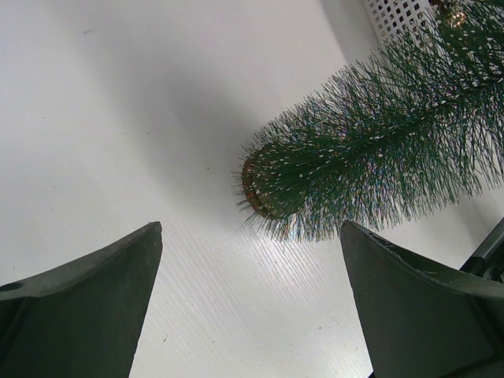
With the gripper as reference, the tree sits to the right.
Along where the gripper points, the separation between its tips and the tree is 6.5 cm.
